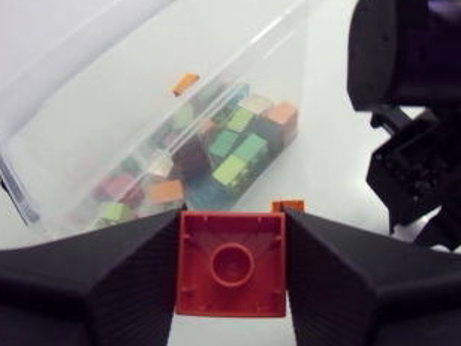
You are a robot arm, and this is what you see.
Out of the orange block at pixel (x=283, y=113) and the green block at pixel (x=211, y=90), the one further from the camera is the orange block.
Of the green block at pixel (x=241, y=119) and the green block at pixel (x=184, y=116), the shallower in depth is the green block at pixel (x=184, y=116).
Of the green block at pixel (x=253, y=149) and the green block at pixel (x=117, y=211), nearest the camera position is the green block at pixel (x=117, y=211).
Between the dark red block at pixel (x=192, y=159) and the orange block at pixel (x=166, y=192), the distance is 3 centimeters.
